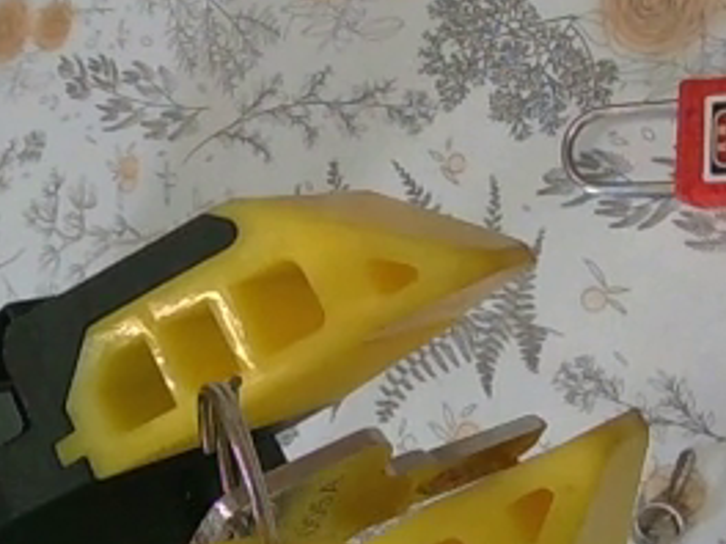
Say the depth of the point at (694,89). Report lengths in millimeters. The camera is 339 millimeters from the point at (694,89).
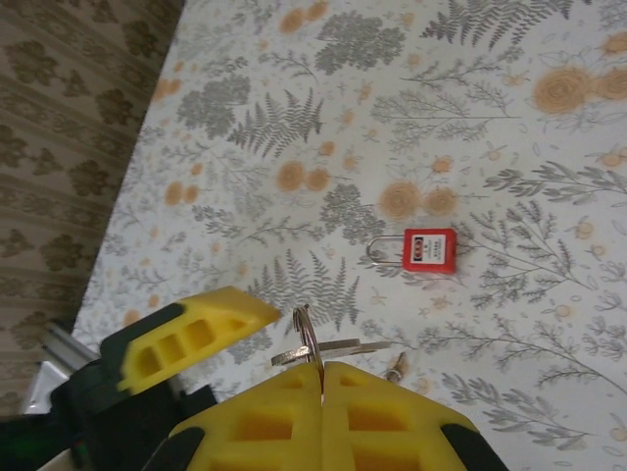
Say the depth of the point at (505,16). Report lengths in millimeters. The camera is 382 millimeters from the point at (505,16).
